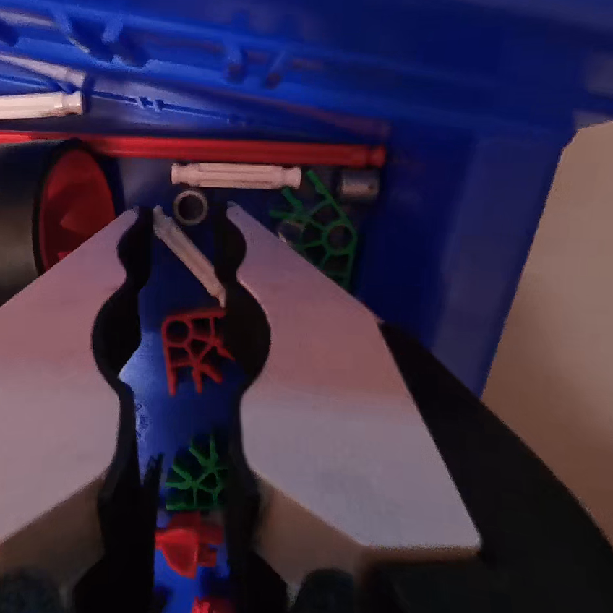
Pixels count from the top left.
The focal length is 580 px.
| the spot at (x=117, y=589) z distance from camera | 6.8 inches |
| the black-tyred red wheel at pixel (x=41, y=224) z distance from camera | 4.3 inches |
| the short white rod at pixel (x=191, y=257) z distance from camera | 5.9 inches |
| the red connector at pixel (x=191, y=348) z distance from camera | 6.3 inches |
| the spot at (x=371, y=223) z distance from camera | 6.1 inches |
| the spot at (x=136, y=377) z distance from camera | 6.5 inches |
